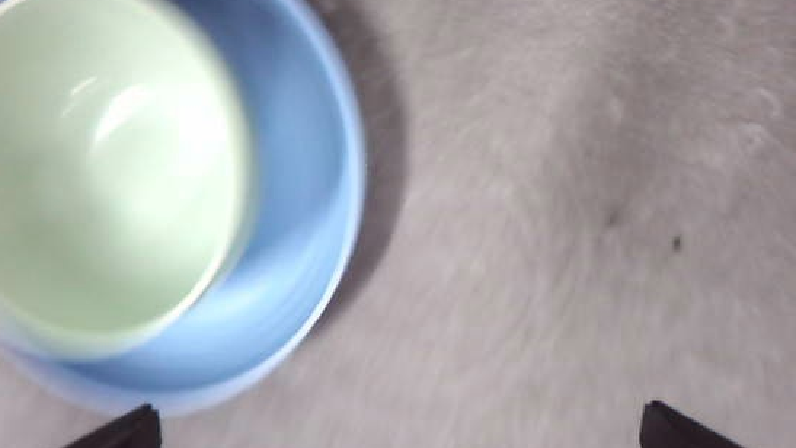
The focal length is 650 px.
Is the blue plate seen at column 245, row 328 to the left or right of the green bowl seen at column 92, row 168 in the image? Right
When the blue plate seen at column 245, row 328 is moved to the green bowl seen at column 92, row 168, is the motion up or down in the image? Up
